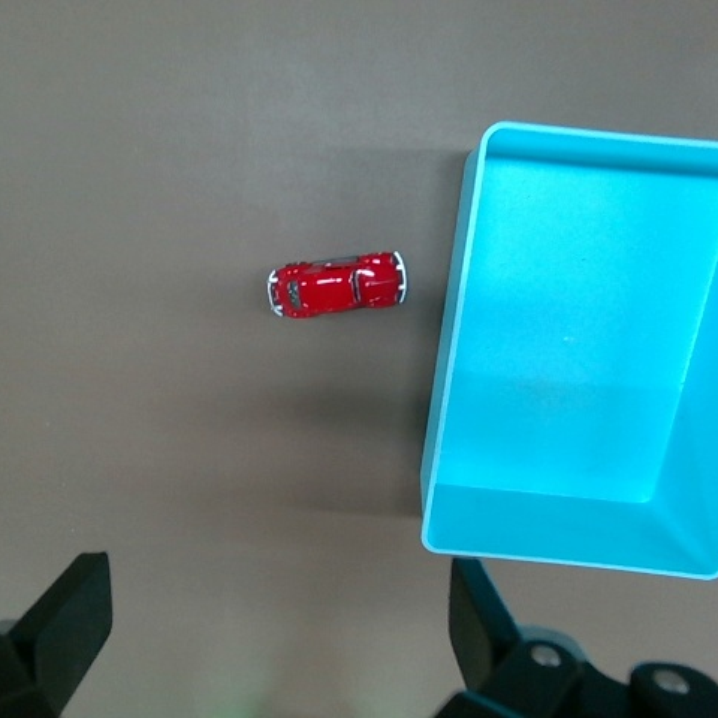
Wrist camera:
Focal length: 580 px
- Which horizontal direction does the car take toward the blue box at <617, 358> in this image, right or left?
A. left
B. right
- B. right
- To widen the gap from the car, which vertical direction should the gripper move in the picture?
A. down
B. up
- A. down
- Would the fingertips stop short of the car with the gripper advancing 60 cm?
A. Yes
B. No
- B. No
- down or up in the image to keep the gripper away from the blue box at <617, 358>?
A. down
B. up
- A. down
